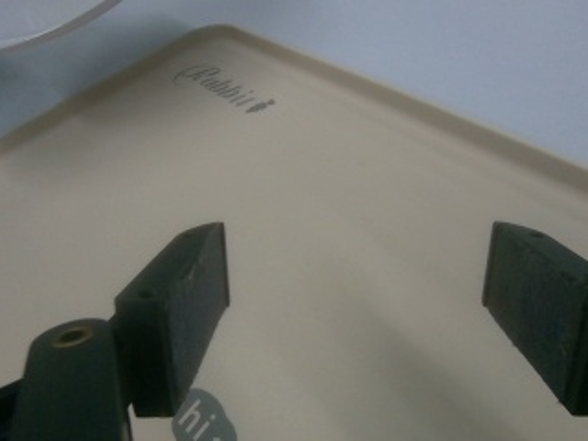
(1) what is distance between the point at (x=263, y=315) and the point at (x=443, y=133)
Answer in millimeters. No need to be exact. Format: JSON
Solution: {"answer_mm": 137}
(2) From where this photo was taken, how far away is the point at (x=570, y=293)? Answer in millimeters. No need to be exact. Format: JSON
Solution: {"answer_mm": 69}
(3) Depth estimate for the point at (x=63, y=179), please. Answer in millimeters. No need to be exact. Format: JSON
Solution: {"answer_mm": 272}
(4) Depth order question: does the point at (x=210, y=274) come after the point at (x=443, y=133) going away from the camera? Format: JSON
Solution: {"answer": false}
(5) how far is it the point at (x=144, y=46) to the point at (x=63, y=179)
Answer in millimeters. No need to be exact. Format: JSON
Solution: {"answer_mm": 157}
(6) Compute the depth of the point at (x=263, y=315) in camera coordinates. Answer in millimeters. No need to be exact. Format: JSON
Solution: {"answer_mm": 177}
